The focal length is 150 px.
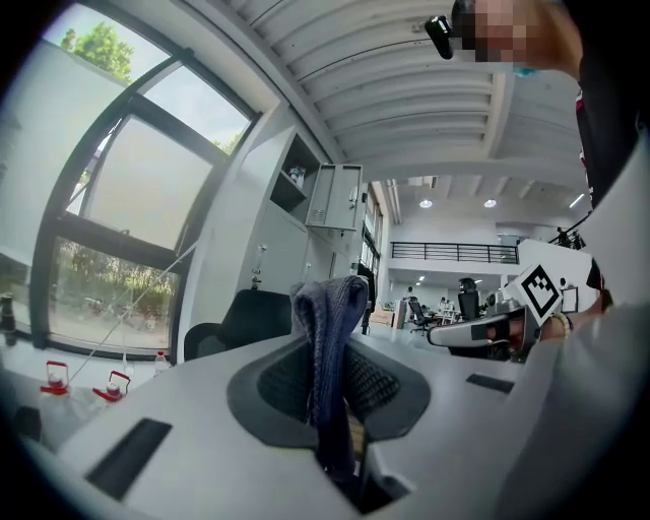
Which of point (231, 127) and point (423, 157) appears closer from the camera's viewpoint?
point (231, 127)

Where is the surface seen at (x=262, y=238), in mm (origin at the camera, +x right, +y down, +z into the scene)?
(-221, -74, 550)

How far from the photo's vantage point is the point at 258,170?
0.65 meters

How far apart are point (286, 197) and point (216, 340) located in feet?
2.56

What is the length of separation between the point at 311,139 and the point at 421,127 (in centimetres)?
126.3

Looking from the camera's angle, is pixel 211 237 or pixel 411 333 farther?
pixel 411 333

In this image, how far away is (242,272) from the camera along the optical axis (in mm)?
484

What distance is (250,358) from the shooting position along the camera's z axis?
62 millimetres

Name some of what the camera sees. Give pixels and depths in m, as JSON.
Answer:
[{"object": "chair", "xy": [244, 321], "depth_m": 0.410}, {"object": "cloth", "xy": [327, 350], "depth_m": 0.080}]

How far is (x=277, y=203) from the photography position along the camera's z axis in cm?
89.2

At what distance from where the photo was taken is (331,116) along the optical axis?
1.38 m

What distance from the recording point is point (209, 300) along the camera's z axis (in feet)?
1.81

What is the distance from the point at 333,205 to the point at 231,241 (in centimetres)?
51.8

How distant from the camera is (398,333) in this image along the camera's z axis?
3.63 meters

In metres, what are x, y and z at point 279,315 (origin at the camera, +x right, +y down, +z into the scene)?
(-0.144, 0.195, 0.497)

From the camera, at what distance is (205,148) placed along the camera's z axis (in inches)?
33.09

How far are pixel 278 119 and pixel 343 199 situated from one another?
3.541ft
